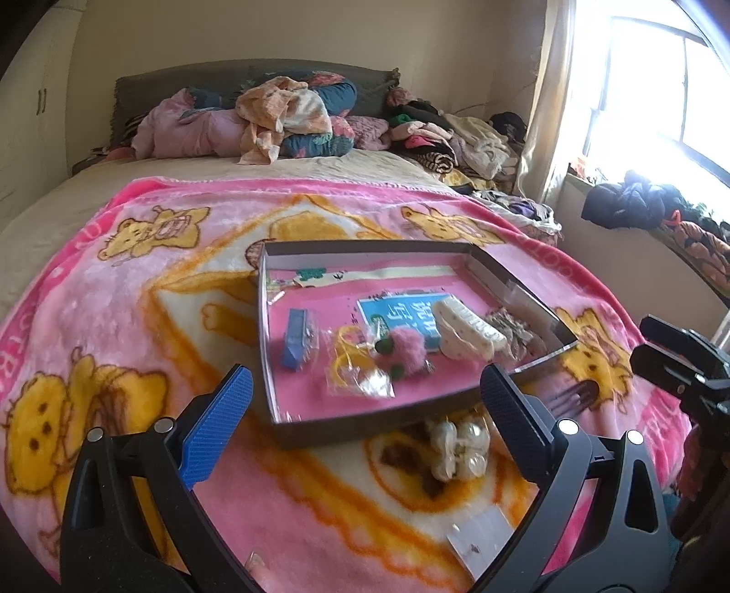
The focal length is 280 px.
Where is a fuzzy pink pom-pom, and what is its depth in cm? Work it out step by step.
Location: (409, 342)
Opposite edges: (407, 325), (407, 375)
Size in the image = 375 - 325 = 50 px
Real size ≈ 4.0 cm
Depth = focal length × real size / size in the image = 280 × 4.0 / 50 = 22.4 cm
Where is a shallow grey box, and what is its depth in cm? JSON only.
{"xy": [520, 301], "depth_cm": 29.8}
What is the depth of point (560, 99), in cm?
113.9
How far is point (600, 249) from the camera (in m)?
1.209
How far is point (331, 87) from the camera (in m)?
1.102
